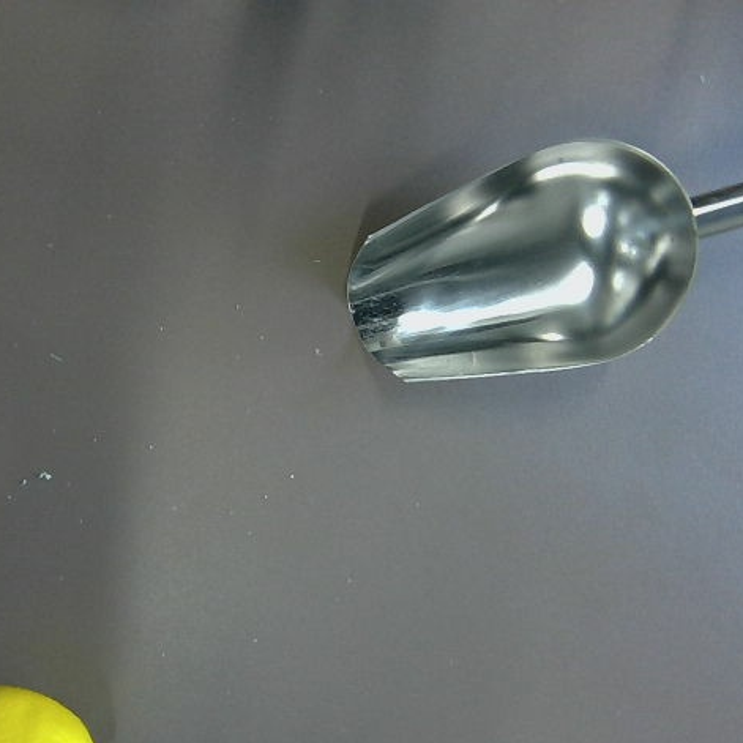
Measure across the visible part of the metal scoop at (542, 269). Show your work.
Real span ≈ 16.4 cm
Endpoints: (369, 349), (712, 192)
Span in pixels = √((712 - 369)² + (349 - 192)²) = 377 px
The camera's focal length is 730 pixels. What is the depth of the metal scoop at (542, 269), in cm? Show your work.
Distance from the camera = focal length · real span / span in pixels = 730 · 16.4 / 377 = 31.8 cm
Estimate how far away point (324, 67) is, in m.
0.34
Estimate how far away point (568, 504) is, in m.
0.37
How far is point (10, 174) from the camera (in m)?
0.33
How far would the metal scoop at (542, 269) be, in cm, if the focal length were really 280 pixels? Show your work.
Distance from the camera = focal length · real span / span in pixels = 280 · 16.4 / 377 = 12.2 cm
